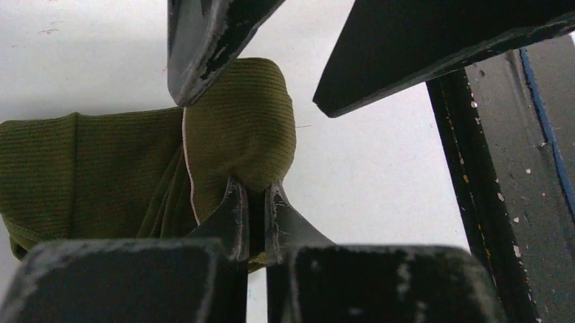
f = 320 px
How far left or right of the fingertips is the olive cloth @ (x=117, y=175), in millimeters? -> Approximately 69 millimeters left.
Along the approach vector, what's the offset from the TCP to the olive cloth, in millimeters? -> The olive cloth: 6 millimeters.
